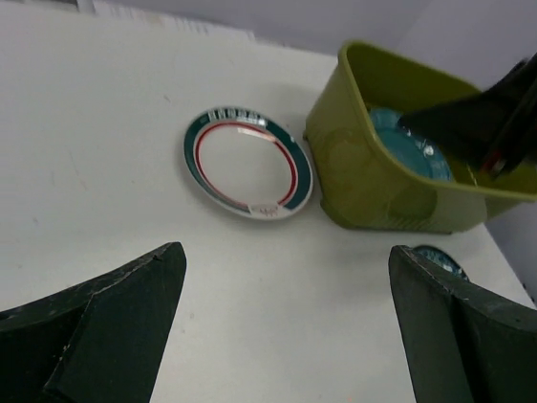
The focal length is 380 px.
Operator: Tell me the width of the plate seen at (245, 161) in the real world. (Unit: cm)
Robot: 19.7 cm
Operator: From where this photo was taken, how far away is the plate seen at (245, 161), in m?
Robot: 0.561 m
